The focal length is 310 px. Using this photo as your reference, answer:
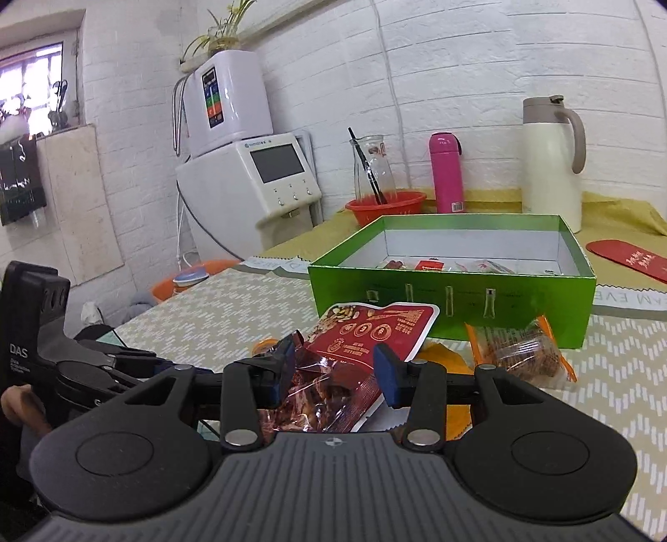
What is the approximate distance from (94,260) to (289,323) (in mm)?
878

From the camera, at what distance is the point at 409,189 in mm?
758

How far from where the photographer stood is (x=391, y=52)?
0.623 m

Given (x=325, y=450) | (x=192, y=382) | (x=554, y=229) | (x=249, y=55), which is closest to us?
(x=325, y=450)

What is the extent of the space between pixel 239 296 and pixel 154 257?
0.745 m

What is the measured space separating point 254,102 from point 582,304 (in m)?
0.880

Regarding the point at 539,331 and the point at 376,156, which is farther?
the point at 376,156

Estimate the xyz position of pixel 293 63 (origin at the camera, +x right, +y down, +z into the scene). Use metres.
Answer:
(-0.126, -0.631, 0.789)

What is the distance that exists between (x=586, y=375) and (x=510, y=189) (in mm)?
530

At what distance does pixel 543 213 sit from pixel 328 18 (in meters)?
0.748

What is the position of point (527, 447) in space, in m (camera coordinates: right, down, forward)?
(0.038, 0.035, 0.046)

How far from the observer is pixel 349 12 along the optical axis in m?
0.621

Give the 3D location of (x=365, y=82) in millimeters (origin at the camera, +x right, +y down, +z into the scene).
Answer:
(78, -488, 699)

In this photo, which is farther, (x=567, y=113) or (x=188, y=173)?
(x=188, y=173)

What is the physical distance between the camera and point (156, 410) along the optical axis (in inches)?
2.30

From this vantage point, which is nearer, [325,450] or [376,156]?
[325,450]

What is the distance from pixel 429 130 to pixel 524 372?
25.24 inches

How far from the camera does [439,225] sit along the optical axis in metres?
0.440

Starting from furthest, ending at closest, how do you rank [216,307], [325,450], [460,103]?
[460,103], [216,307], [325,450]

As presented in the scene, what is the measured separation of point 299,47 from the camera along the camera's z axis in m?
0.753

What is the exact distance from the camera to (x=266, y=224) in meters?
0.816

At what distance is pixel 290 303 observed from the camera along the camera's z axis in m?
0.411

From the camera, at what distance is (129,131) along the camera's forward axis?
84.9 centimetres
